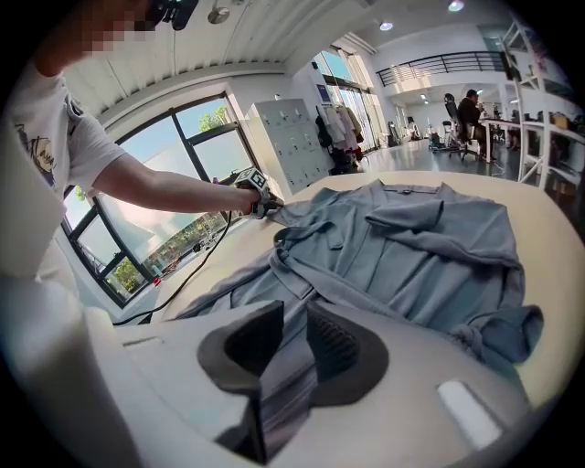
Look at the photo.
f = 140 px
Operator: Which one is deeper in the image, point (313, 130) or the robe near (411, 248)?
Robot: Point (313, 130).
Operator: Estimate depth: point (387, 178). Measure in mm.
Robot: 438 mm.
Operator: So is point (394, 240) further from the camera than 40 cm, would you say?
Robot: No.
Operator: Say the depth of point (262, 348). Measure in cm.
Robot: 7.7 cm.
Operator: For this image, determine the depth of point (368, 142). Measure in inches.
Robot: 158.6 in.
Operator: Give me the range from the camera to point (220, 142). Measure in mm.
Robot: 1856 mm.
